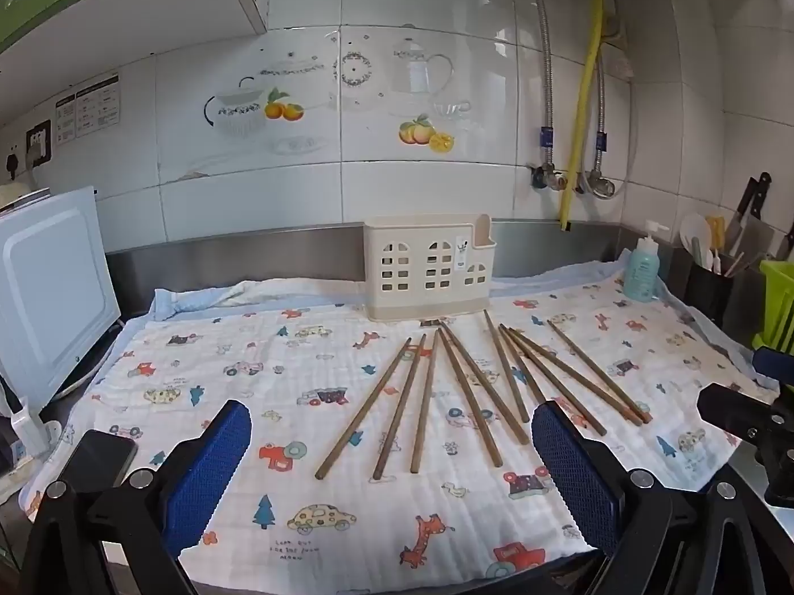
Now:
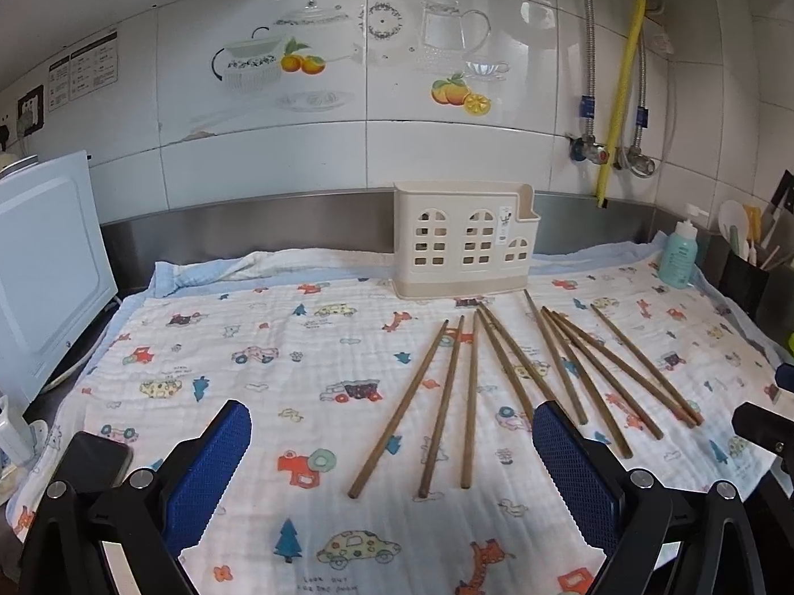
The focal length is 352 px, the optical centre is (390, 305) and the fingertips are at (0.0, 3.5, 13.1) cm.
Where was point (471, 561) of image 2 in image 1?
[416, 531]
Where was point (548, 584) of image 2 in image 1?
[484, 554]
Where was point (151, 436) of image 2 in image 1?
[154, 434]
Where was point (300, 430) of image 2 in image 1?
[279, 427]
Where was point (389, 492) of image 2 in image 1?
[350, 475]
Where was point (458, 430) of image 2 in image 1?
[411, 427]
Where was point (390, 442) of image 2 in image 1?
[353, 436]
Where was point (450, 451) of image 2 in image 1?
[403, 444]
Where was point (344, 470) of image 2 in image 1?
[313, 457]
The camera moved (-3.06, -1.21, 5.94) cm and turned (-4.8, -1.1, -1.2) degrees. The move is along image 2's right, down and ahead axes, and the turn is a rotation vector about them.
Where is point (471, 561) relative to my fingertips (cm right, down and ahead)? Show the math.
In image 1: (416, 531)
Lens distortion: too large to triangulate
Depth by eye ≈ 17.2 cm
Right of the camera ≈ 5.0 cm
Down from the camera ≈ 16.0 cm
From the fingertips = (right, down, depth) − fingertips = (5.0, 16.0, 17.2) − (0.0, 3.5, 13.1) = (5.0, 12.5, 4.1) cm
Would the fingertips close on that exact spot? no
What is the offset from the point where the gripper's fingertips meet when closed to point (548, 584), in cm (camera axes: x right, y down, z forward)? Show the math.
In image 1: (484, 554)
Lens distortion: too large to triangulate
Depth by eye ≈ 14.9 cm
Right of the camera ≈ 9.7 cm
Down from the camera ≈ 17.3 cm
From the fingertips = (right, down, depth) − fingertips = (9.7, 17.3, 14.9) − (0.0, 3.5, 13.1) = (9.7, 13.8, 1.8) cm
Would the fingertips close on that exact spot? no
